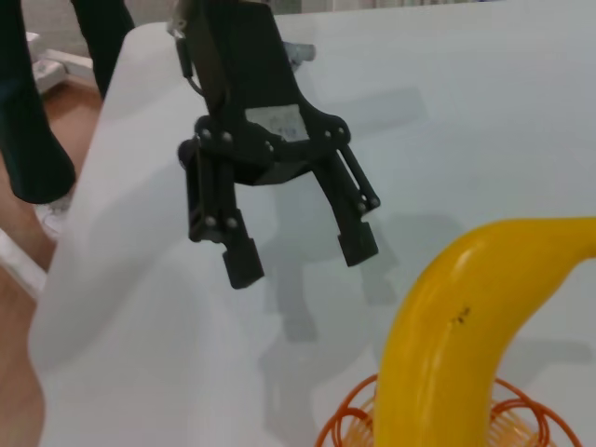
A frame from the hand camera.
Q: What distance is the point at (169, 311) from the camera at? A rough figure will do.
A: 348 mm, roughly.
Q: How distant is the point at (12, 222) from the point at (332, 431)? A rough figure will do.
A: Around 1474 mm.
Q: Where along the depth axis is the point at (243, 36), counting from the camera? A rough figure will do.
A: It's 272 mm away.
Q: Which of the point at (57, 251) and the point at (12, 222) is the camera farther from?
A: The farther one is the point at (12, 222).
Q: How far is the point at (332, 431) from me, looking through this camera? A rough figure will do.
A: Looks like 255 mm.
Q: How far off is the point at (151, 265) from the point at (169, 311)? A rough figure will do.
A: Approximately 41 mm.
